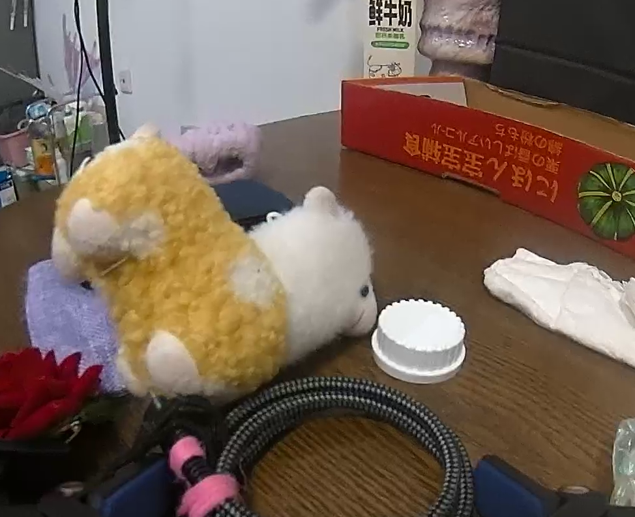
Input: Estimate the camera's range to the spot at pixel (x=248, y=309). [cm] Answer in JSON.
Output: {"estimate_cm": 15.2}
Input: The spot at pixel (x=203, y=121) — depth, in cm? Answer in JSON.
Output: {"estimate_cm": 126.7}
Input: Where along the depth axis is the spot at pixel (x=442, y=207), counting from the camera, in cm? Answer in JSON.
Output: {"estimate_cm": 36.1}
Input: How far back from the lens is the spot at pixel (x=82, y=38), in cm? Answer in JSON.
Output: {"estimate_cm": 169.4}
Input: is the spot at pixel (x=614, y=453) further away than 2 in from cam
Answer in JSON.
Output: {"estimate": true}
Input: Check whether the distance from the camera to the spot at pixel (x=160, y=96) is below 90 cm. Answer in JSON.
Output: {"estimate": false}
